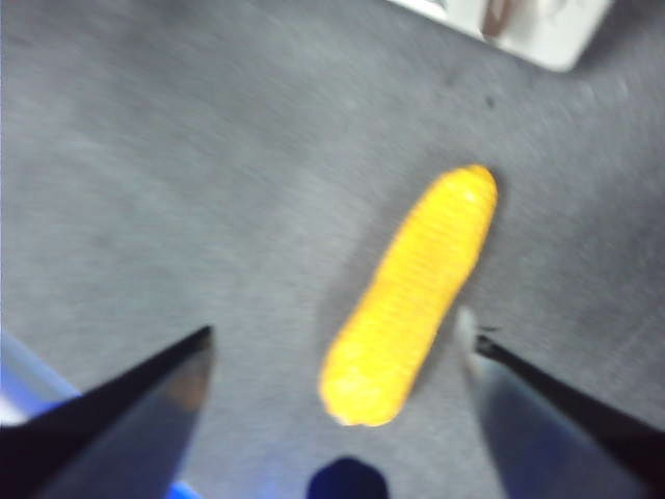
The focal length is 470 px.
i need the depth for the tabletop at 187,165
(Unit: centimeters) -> 27.2 centimeters
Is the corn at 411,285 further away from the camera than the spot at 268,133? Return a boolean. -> false
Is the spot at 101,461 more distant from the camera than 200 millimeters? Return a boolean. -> false
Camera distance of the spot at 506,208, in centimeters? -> 23.9 centimeters
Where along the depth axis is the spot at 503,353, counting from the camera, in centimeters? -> 11.3 centimeters
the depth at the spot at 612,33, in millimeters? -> 241 millimeters
